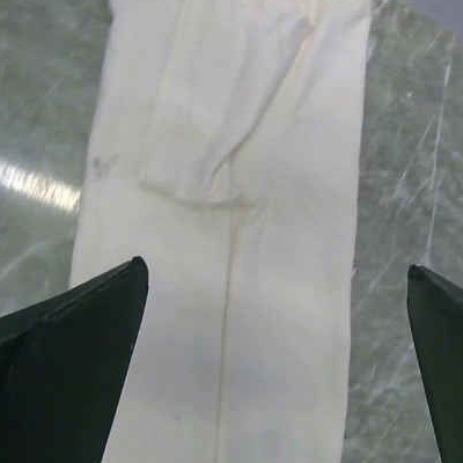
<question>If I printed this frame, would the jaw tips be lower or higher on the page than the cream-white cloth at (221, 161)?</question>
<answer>lower</answer>
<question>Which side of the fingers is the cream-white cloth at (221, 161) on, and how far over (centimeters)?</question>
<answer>left: 5.8 cm</answer>
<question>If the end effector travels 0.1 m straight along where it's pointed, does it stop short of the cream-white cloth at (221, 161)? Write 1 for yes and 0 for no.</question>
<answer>1</answer>
